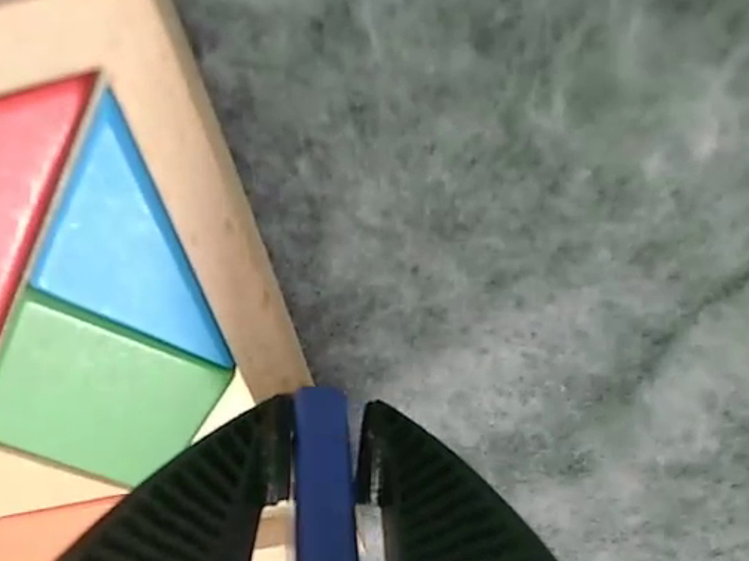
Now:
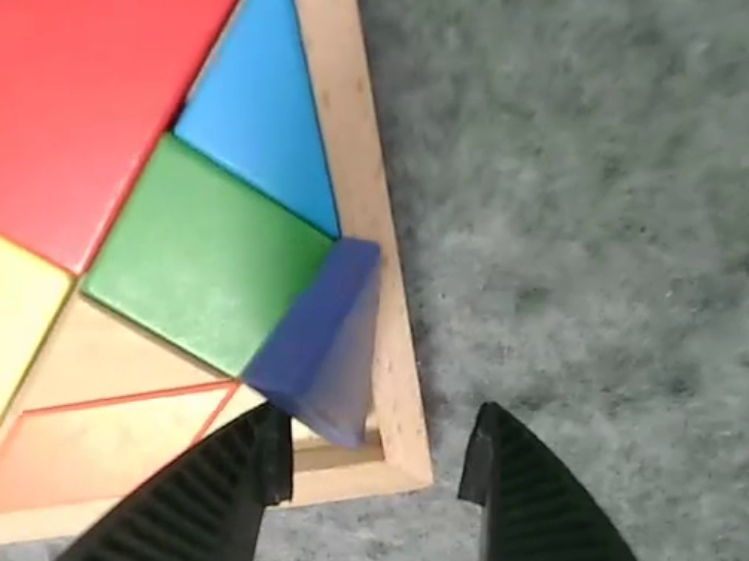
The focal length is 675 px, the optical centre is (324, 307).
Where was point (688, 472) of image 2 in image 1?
[586, 530]
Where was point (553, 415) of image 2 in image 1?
hidden
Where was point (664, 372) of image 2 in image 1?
[558, 457]
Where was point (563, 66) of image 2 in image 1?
[434, 188]
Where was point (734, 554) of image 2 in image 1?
out of view
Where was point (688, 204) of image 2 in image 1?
[577, 312]
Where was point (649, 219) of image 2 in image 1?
[537, 326]
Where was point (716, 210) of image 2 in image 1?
[607, 317]
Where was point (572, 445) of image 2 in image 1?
hidden
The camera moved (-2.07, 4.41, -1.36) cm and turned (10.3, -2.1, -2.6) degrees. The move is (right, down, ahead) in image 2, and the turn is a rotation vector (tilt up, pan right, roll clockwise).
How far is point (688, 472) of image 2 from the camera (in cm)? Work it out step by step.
In image 1: (586, 530)
Lens distortion: small
With the camera's turn undone = (586, 530) rotated by (-10.3, 2.1, 2.6) degrees = (624, 694)
Parallax in y = 694 − 472 = 222 px
Pixels from centre = 694 − 307 = 387 px
Depth = (focal length × move down − pixels from centre × move ahead) / parallax = (675 × 4.41 − 387 × (-1.36)) / 222 = (2976.75 − (-526.32)) / 222 = 3503.07 / 222 = 15.8 cm
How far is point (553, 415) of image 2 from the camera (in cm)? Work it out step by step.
In image 1: hidden, so can't triangulate
Depth ≈ 15.4 cm
